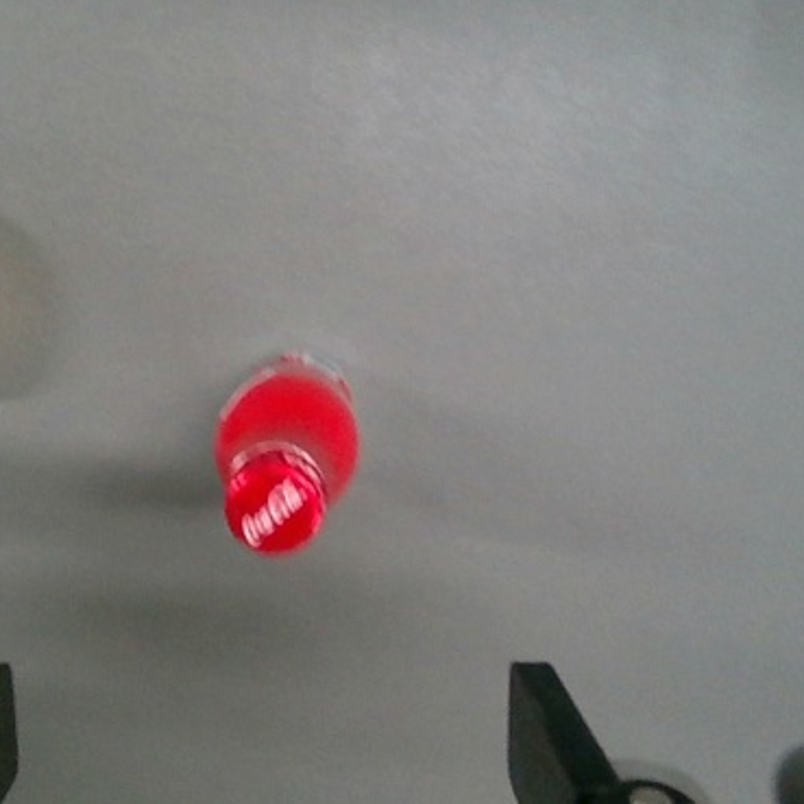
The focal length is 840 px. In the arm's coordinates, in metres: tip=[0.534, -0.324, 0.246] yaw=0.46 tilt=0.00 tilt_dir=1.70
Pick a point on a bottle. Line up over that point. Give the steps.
Bottle: pixel (297, 482)
Where the gripper would land: (267, 564)
Gap right in the picture ≈ 0.008 m
Gap up in the picture ≈ 0.021 m
Picture right, in the arm's axes = (cos(yaw), sin(yaw)) = (cos(0.46), sin(0.46)) = (0.896, 0.444)
Picture up, in the arm's axes = (-sin(yaw), cos(yaw)) = (-0.444, 0.896)
Move = gap right * picture right + gap up * picture up = 0.008 * (0.896, 0.444) + 0.021 * (-0.444, 0.896) = (-0.002, 0.022) m
Goal = tip + move = (0.534, -0.324) + (-0.002, 0.022) = (0.532, -0.302) m
Length of the move = sqrt((-0.002)^2 + 0.022^2) = 0.022 m
Lined up before moving (within 0.02 m)? 0.022 >= 0.02, so no
